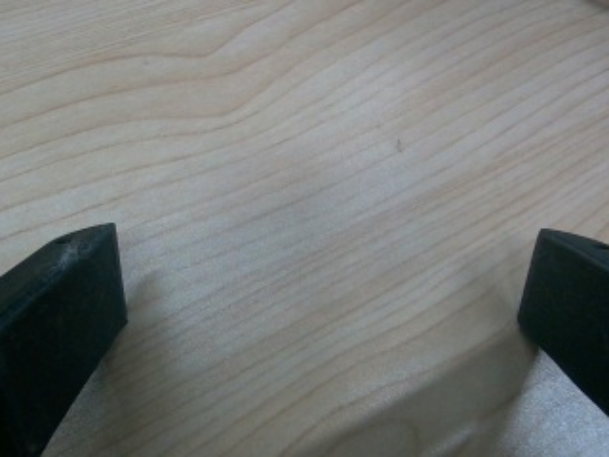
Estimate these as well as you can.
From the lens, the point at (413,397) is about 9 cm away.
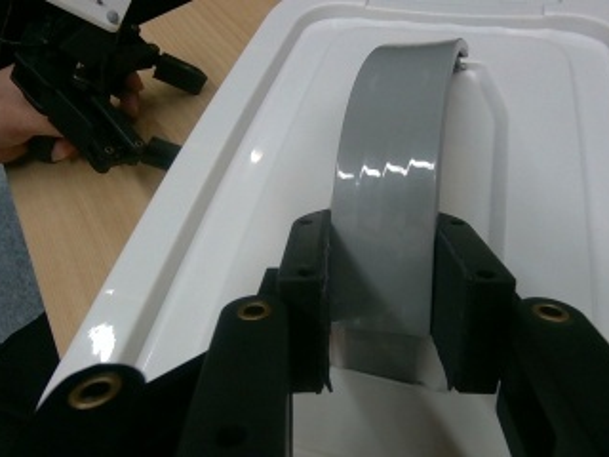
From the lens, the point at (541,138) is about 14 cm away.
